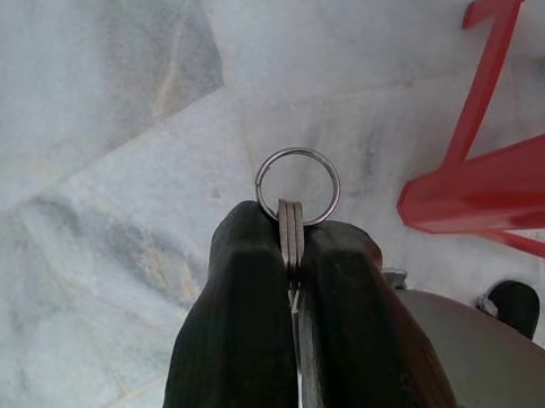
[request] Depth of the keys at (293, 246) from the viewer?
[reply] Approximately 3.2 in
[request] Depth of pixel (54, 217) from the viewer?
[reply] Approximately 25.8 in
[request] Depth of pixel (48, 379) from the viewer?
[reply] Approximately 25.6 in
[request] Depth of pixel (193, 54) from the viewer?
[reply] Approximately 25.7 in
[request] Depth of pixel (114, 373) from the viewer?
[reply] Approximately 25.5 in
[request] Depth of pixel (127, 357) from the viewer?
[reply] Approximately 25.5 in
